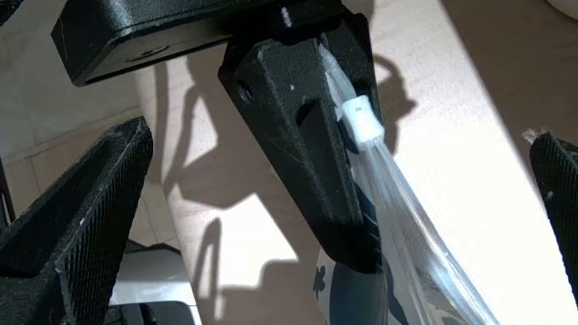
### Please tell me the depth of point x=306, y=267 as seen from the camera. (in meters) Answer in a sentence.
Point x=306, y=267 is at a depth of 0.282 meters.

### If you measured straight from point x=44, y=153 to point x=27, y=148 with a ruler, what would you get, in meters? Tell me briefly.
Straight-line distance, point x=44, y=153 to point x=27, y=148: 0.048 meters.

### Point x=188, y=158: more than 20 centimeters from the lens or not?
yes

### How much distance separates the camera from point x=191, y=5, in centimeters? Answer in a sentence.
The distance between the lens and point x=191, y=5 is 11.6 centimeters.

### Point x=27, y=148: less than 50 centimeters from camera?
no

